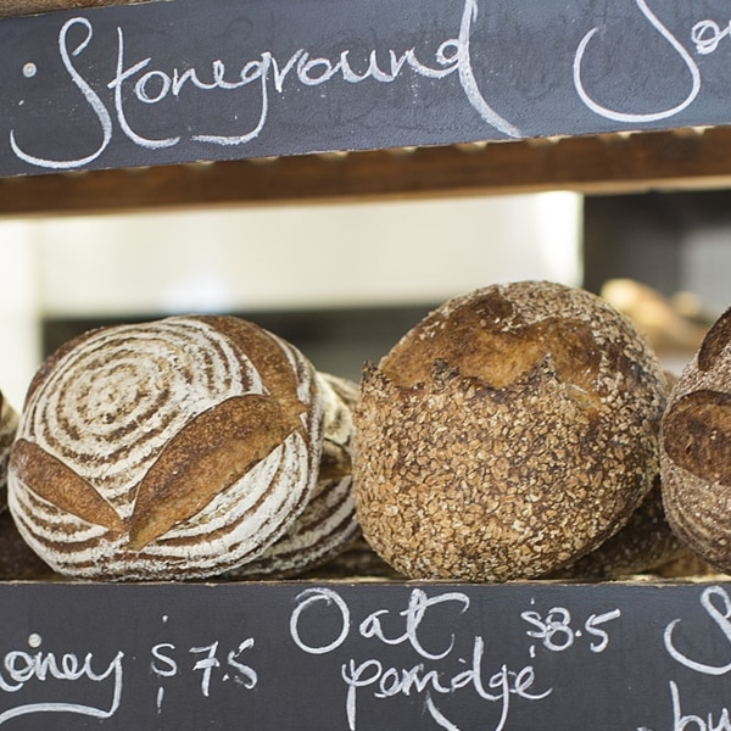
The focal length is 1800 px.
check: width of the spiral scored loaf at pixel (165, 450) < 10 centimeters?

no

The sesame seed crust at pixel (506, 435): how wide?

21 centimeters

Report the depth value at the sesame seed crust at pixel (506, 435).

108 centimeters

